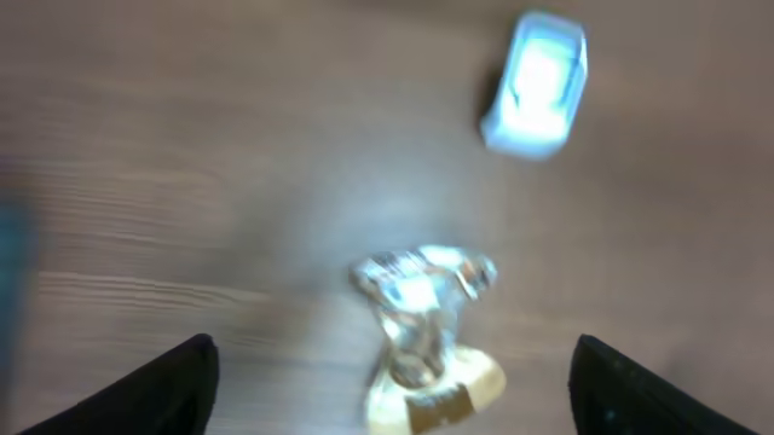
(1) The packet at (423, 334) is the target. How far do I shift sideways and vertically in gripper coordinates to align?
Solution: 1.5 inches to the right, 9.1 inches down
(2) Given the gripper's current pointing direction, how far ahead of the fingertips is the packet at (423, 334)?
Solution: 10.3 inches
